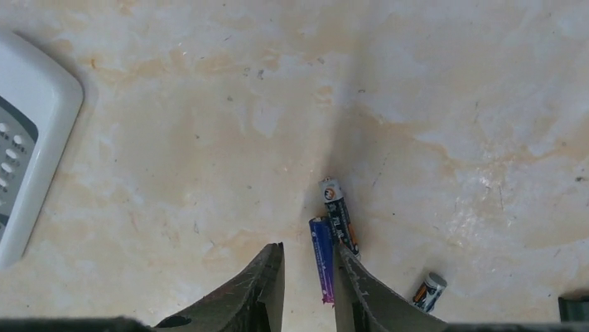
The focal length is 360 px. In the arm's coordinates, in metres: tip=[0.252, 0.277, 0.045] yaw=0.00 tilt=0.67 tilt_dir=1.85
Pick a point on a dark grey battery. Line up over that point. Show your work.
Dark grey battery: pixel (339, 214)
Going straight down, the gripper lands at: (317, 234)
Gap right in the image: about 0.011 m
Gap up in the image: about 0.010 m
Image right, in the arm's axes = (cos(yaw), sin(yaw)) = (cos(0.00), sin(0.00)) = (1.000, 0.000)
Image up, in the arm's axes = (-sin(yaw), cos(yaw)) = (0.000, 1.000)
Move = gap right * image right + gap up * image up = 0.011 * (1.000, 0.000) + 0.010 * (0.000, 1.000) = (0.011, 0.010) m
Goal = tip + move = (0.252, 0.277) + (0.011, 0.010) = (0.263, 0.287) m
Distance to move = sqrt(0.011^2 + 0.010^2) = 0.015 m
Already lined up (within 0.02 m)? 0.015 < 0.02, so yes
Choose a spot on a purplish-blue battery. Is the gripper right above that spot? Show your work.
Purplish-blue battery: pixel (322, 261)
Going straight down, the gripper lands at: (317, 234)
Gap right in the image: about 0.003 m
Gap up in the image: about -0.014 m
Image right, in the arm's axes = (cos(yaw), sin(yaw)) = (cos(0.00), sin(0.00)) = (1.000, 0.000)
Image up, in the arm's axes = (-sin(yaw), cos(yaw)) = (0.000, 1.000)
Move = gap right * image right + gap up * image up = 0.003 * (1.000, 0.000) + (-0.014) * (0.000, 1.000) = (0.003, -0.014) m
Goal = tip + move = (0.252, 0.277) + (0.003, -0.014) = (0.255, 0.263) m
Distance to move = sqrt(0.003^2 + (-0.014)^2) = 0.014 m
Lined up (within 0.02 m)? 0.014 < 0.02, so yes
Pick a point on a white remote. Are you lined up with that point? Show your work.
White remote: pixel (16, 134)
Going straight down, the gripper lands at: (317, 234)
Gap right in the image: about -0.154 m
Gap up in the image: about 0.044 m
Image right, in the arm's axes = (cos(yaw), sin(yaw)) = (cos(0.00), sin(0.00)) = (1.000, 0.000)
Image up, in the arm's axes = (-sin(yaw), cos(yaw)) = (0.000, 1.000)
Move = gap right * image right + gap up * image up = -0.154 * (1.000, 0.000) + 0.044 * (0.000, 1.000) = (-0.154, 0.044) m
Goal = tip + move = (0.252, 0.277) + (-0.154, 0.044) = (0.098, 0.321) m
Distance to move = sqrt((-0.154)^2 + 0.044^2) = 0.160 m
Lined up (within 0.02 m)? 0.160 >= 0.02, so no
